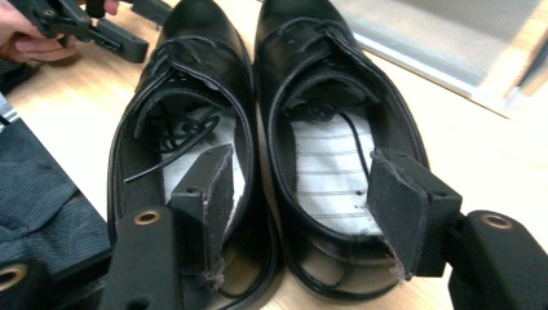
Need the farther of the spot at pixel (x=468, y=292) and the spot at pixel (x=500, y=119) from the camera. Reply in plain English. That's the spot at pixel (x=500, y=119).
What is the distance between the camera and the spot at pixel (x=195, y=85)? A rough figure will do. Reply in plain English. It's roughly 183 millimetres from the lens.
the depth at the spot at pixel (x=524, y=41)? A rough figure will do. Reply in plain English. 266 millimetres, roughly.
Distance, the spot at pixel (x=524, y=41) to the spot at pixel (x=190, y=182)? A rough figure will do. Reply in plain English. About 341 millimetres, straight-line.
